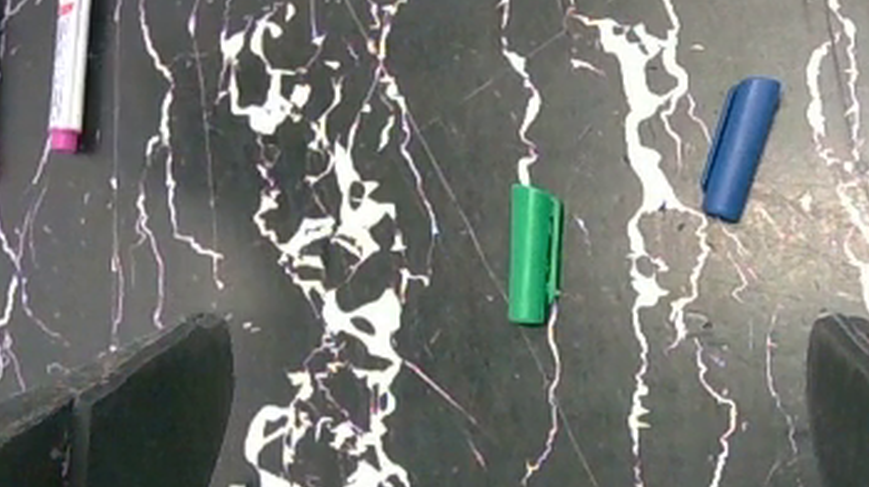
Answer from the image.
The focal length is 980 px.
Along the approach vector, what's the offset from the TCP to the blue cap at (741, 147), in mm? 112
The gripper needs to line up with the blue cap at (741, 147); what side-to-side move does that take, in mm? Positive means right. 59
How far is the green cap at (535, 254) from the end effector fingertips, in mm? 143
